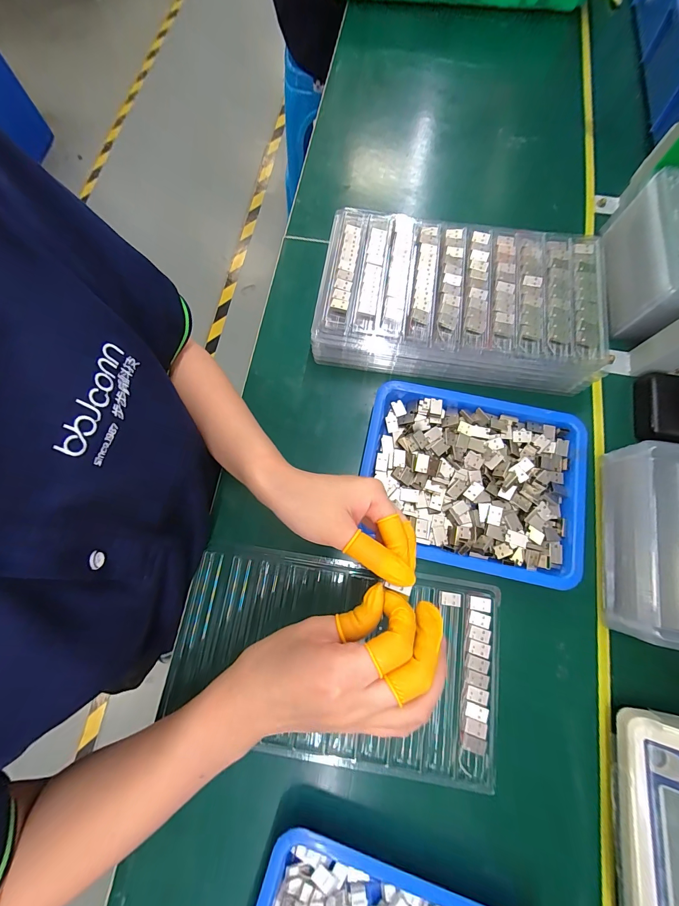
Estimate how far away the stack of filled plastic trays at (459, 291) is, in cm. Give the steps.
Endpoints: (318, 289), (607, 323)
Real size ~ 32.5 cm
Size in the image = sqrt((607 - 318)**2 + (323 - 289)**2) = 291 px
Focal length ~ 330 px
Depth = focal length * real size / size in the image = 330 * 32.5 / 291 = 36.9 cm
